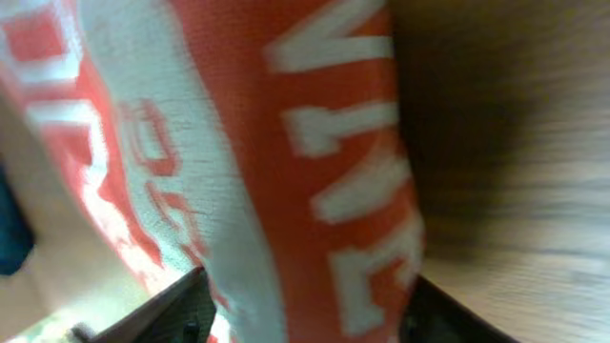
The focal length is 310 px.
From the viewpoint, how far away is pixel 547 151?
0.072m

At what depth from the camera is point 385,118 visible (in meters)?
0.076

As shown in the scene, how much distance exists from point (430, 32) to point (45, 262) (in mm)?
678

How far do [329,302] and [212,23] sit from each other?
0.222 feet

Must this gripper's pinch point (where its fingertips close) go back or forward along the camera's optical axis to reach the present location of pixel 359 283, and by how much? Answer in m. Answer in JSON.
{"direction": "back", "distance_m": 0.020}

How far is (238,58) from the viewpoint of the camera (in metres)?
0.061

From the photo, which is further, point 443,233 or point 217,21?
point 443,233

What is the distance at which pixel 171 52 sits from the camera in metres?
0.070

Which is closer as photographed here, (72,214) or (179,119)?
(179,119)

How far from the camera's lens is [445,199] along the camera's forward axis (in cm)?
9.0

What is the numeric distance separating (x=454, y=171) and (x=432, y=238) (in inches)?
0.93

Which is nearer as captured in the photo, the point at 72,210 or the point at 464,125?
the point at 464,125

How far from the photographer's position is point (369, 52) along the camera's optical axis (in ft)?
0.229

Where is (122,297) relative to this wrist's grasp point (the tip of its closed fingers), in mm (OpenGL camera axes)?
(-191, -101, -231)

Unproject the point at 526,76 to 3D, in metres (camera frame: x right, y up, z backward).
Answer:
(0.051, 0.021, -0.070)

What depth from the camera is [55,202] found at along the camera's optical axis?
1.133ft

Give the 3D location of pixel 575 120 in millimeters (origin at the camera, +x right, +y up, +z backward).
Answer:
(60, 11, -68)

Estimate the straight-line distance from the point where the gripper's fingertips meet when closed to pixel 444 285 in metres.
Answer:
0.047

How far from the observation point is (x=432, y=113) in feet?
0.274

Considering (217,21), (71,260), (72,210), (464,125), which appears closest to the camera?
(217,21)

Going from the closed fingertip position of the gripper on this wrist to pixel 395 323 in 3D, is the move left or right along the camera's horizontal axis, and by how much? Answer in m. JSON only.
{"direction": "right", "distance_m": 0.024}

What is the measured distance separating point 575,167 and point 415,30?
0.050m

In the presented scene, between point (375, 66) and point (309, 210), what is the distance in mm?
36

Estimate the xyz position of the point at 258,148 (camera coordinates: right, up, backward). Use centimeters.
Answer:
(-0.9, 0.5, -6.7)

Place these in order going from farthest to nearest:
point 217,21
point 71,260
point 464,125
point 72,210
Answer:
1. point 71,260
2. point 72,210
3. point 464,125
4. point 217,21

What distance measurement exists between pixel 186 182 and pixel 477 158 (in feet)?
0.254

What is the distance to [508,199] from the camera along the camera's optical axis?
0.081 meters
